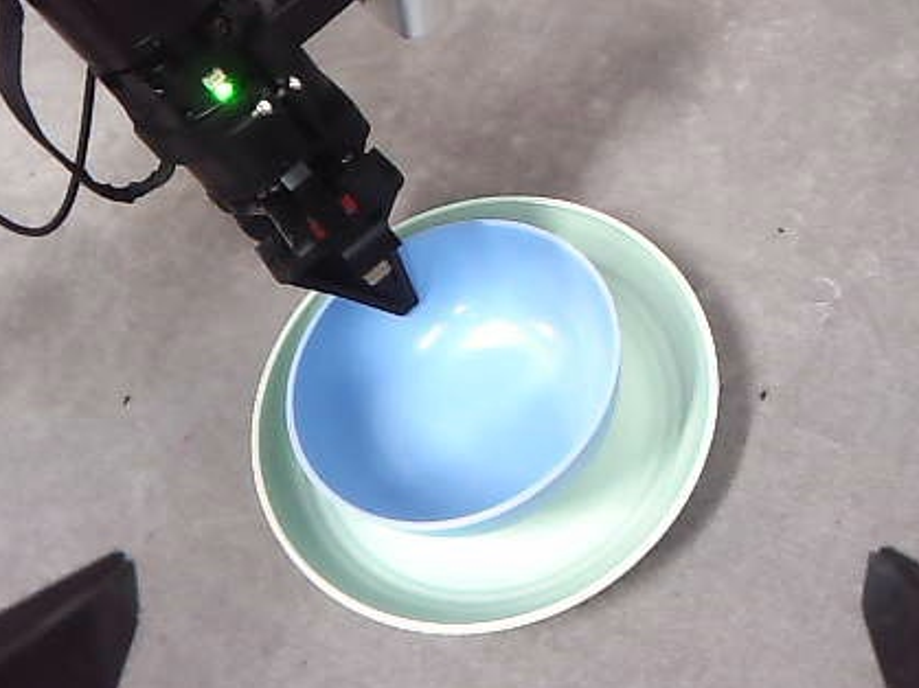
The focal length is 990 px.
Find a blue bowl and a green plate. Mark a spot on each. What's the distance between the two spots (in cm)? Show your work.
Blue bowl: pixel (435, 415), depth: about 43.0 cm
Green plate: pixel (505, 577), depth: about 39.8 cm
Gap in the image plane: about 7.0 cm
Depth gap = 43.0 - 39.8 = 3.2 cm
Distance = sqrt(gap in the image plane^2 + depth gap^2) = sqrt(7.0^2 + 3.2^2) = 7.7 cm
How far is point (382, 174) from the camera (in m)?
0.374
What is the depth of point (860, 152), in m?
0.453
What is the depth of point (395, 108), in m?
0.533
